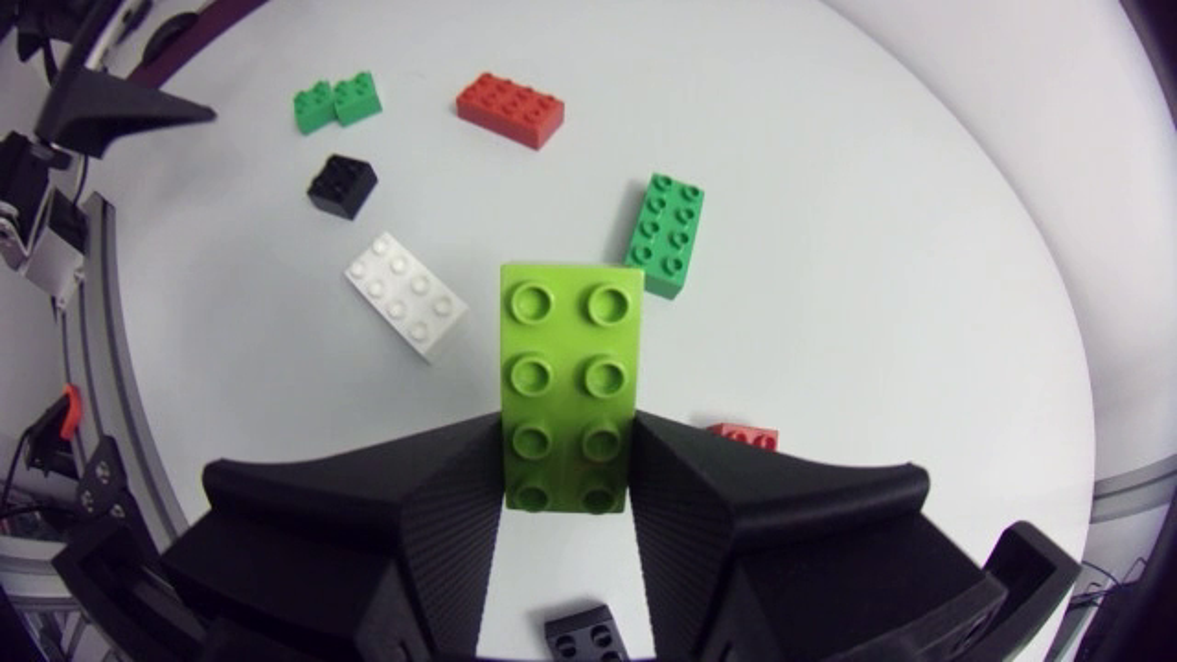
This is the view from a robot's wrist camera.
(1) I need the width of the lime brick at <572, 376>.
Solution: 3.2 cm.
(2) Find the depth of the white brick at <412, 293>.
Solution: 18.7 cm.
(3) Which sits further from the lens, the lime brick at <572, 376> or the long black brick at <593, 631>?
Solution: The long black brick.
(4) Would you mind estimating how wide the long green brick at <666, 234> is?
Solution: 3.1 cm.
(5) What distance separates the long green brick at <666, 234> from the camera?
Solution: 20.7 cm.
